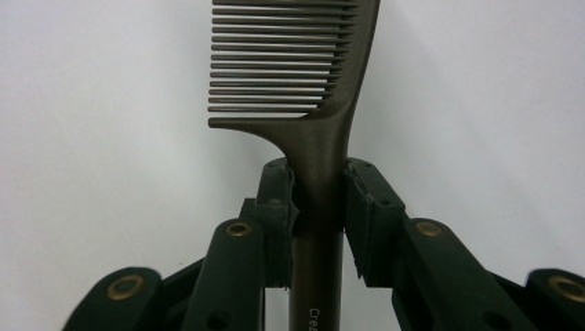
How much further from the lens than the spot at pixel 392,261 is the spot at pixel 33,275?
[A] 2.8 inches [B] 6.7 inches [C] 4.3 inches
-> [A] 2.8 inches
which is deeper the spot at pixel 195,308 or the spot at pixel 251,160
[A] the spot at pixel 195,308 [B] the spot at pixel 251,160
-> [B] the spot at pixel 251,160
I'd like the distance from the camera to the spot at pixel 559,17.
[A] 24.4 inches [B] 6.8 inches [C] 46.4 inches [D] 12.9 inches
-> [B] 6.8 inches
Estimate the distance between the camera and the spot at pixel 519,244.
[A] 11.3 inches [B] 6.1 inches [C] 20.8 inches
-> [B] 6.1 inches
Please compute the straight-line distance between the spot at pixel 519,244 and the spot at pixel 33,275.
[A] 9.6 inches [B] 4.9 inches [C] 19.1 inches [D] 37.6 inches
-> [A] 9.6 inches
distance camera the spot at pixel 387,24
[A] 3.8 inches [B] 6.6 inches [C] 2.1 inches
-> [B] 6.6 inches
